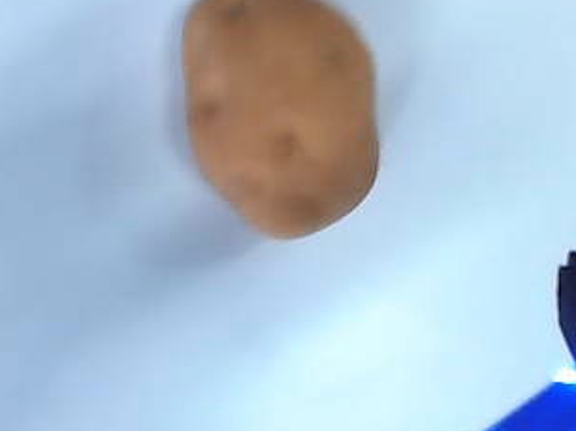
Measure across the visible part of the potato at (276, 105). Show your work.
True size ≈ 6.1 cm
Edge pixels: (183, 111), (375, 100)
Size in the image = √((375 − 183)² + (111 − 100)²) = 192 px
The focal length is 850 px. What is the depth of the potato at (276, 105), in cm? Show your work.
Distance from the camera = focal length × true size ÷ size in the image = 850 × 6.1 ÷ 192 = 27.0 cm
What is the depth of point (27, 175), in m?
0.318
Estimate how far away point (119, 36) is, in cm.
32.8
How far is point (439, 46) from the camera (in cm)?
32.5
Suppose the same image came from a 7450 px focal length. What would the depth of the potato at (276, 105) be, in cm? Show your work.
Distance from the camera = focal length × true size ÷ size in the image = 7450 × 6.1 ÷ 192 = 236.7 cm
